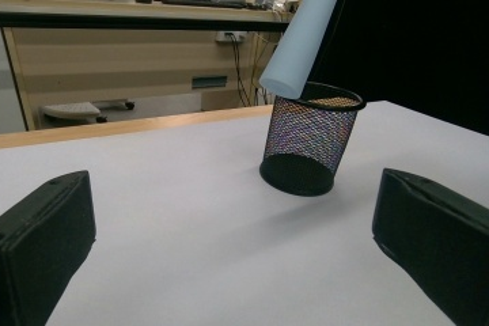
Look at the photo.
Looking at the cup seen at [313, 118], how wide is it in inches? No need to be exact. Just about 3 in.
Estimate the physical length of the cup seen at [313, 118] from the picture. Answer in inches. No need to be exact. It's about 5 in long.
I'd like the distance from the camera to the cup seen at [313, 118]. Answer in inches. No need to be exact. 10 in from the camera.
